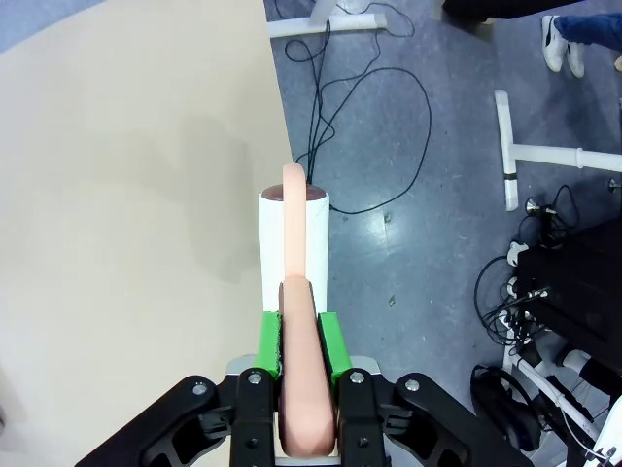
Tell me the distance from the viewpoint to the spot at pixel column 290, row 239. Answer: 18.0 cm
How much distance separates the camera from the spot at pixel column 462, row 344? Answer: 147.9 cm
From where this photo was taken, how far away is the lint roller near column 294, row 247? Answer: 18.0 cm
How far is the lint roller near column 294, row 247 located from the spot at pixel column 418, row 216? Answer: 119.8 cm
Camera distance of the spot at pixel column 155, row 340? Answer: 33.3 cm
